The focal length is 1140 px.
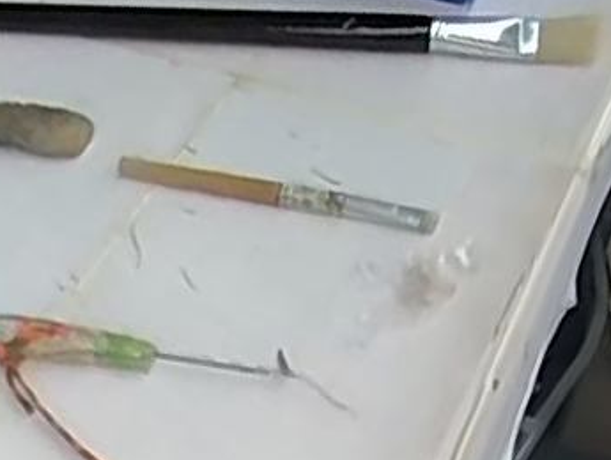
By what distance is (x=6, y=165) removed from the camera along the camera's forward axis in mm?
481

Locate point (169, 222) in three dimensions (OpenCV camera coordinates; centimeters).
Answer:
(-5.3, -0.3, 45.0)

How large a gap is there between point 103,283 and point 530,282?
0.158 metres

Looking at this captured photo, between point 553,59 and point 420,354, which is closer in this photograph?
point 420,354

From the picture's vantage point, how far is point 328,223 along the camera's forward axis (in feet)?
1.454

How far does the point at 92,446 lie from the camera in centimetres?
37.7

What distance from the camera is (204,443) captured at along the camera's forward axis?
14.77 inches

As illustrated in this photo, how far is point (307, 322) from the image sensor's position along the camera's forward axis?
1.322 feet

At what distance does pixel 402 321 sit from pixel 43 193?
0.159 metres

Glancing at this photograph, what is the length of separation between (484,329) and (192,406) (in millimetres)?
106

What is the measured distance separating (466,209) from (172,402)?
16.7 centimetres

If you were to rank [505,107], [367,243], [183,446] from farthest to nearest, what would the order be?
[505,107], [367,243], [183,446]

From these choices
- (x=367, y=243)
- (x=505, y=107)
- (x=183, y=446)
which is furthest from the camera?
(x=505, y=107)

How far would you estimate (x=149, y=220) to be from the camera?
450 mm

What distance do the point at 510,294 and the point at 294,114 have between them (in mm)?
137

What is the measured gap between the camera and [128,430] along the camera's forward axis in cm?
37.9

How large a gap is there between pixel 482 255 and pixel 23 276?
17.2cm

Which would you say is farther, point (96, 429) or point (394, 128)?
point (394, 128)

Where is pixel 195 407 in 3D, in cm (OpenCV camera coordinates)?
(-3.7, 6.0, 38.5)

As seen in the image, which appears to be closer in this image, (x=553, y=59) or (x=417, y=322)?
(x=417, y=322)

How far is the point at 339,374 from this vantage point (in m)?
0.390

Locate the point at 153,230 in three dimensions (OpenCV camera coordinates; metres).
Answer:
(-0.059, 0.001, 0.446)

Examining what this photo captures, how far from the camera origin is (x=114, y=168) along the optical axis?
0.472m
